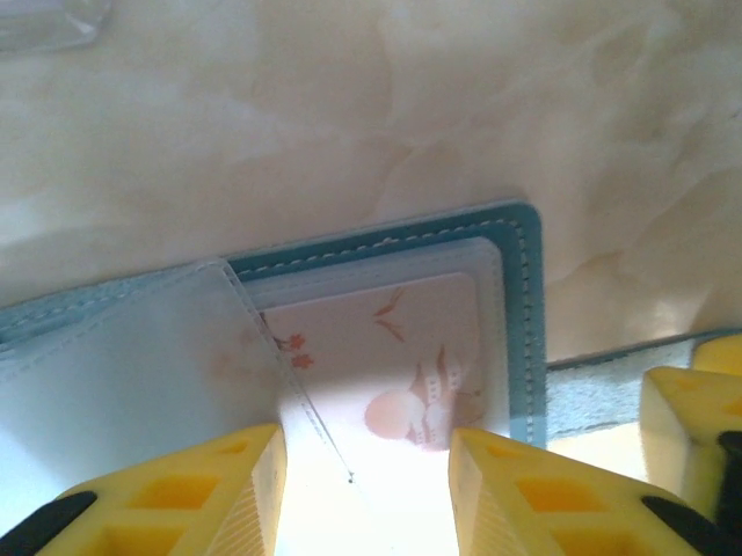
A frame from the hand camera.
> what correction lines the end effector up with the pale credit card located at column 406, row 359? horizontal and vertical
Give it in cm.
right: 0.8 cm, up: 1.7 cm
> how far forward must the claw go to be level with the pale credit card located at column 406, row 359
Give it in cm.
approx. 0.8 cm
